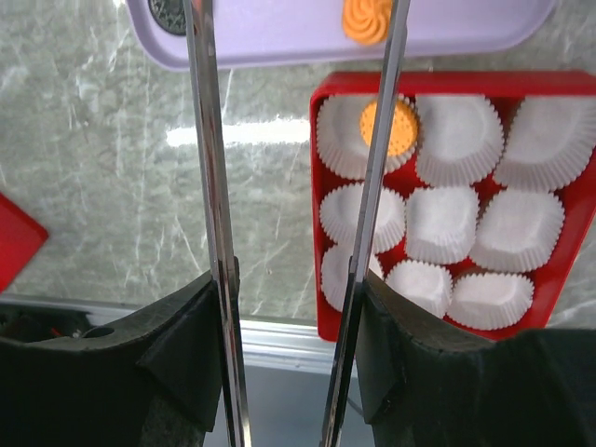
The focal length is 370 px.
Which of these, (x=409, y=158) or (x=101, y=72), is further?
(x=101, y=72)

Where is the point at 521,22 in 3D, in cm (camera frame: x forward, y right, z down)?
(24.8, 14.9, -13.6)

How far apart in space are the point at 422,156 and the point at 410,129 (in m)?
0.029

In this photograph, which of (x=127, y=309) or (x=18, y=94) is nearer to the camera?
(x=18, y=94)

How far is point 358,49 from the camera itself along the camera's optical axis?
275mm

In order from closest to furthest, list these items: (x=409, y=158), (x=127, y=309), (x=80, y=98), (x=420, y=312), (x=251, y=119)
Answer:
(x=420, y=312)
(x=409, y=158)
(x=251, y=119)
(x=80, y=98)
(x=127, y=309)

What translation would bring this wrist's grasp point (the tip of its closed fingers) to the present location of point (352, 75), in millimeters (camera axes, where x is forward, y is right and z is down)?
(121, 41, -126)

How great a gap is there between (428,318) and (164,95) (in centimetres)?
32.4

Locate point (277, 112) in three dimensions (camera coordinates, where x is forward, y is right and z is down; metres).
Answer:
(0.320, -0.023, -0.096)

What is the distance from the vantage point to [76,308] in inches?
21.27

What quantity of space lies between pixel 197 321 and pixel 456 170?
0.262 m

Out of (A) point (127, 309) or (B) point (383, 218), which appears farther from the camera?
(A) point (127, 309)

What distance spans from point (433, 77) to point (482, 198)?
0.375ft

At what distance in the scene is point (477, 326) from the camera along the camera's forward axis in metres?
0.375

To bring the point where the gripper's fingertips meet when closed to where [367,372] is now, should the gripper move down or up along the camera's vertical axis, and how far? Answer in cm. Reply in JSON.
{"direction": "down", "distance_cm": 2.4}

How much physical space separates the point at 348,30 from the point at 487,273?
23.9 centimetres

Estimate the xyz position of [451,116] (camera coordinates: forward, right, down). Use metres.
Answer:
(0.286, 0.115, -0.082)

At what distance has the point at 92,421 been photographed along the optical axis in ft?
0.180

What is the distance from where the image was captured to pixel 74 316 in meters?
0.543

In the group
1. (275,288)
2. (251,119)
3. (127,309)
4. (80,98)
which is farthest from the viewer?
(127,309)

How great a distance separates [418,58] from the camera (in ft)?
0.899

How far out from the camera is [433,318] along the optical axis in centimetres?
8.8

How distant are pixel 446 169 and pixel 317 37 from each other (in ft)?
0.481

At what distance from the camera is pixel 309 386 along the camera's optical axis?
1.717 feet

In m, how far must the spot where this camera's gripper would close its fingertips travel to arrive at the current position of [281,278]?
0.279

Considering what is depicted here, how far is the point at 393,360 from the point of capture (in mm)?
72

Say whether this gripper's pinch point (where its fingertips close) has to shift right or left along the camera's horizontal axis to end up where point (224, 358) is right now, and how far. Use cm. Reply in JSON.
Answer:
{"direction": "left", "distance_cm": 2.1}
